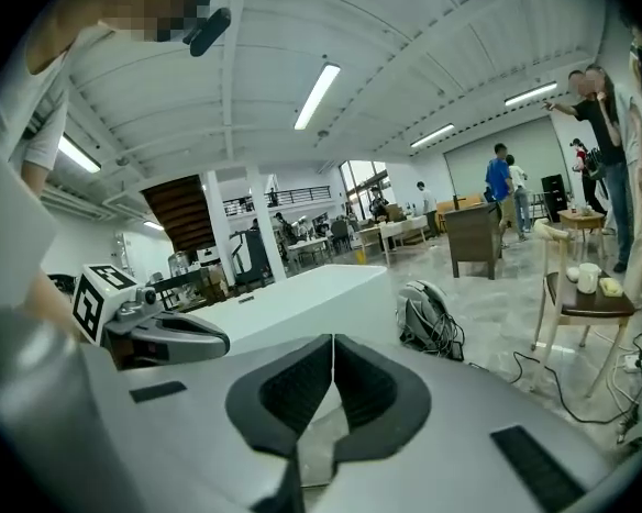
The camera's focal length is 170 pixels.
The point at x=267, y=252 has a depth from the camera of 3.05 metres.
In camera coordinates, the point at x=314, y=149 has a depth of 3.40 metres.
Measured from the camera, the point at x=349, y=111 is 2.25 metres away.
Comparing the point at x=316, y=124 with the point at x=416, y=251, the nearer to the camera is the point at x=316, y=124.
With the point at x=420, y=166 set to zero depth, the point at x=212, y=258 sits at -0.88 metres.
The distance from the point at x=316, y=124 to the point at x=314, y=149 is 0.77 metres.
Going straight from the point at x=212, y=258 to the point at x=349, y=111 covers 4.03 metres.
